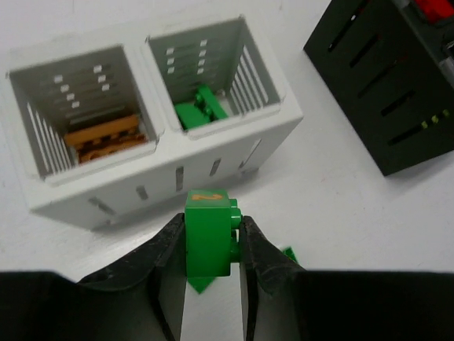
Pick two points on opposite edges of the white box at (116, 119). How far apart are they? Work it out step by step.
Actual span ≈ 18.4 cm
Edge pixels: (14, 152), (280, 68)
Apparent span = √((280 - 14)² + (152 - 68)²) = 279 px
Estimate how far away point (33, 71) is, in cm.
20.1
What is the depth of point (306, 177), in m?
0.350
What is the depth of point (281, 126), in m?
0.221
